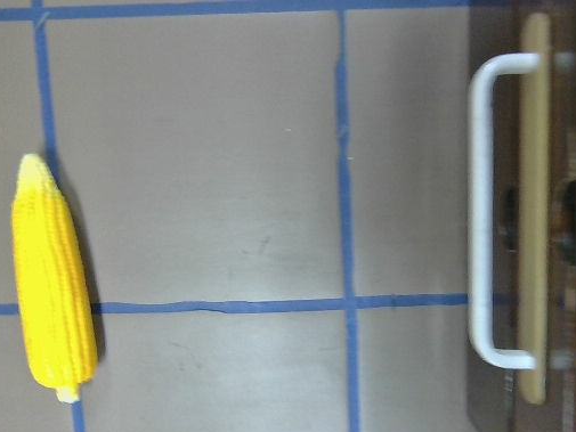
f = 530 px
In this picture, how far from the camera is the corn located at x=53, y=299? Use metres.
Approx. 0.410 metres.
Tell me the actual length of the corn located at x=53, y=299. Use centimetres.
Approx. 20.2 centimetres.
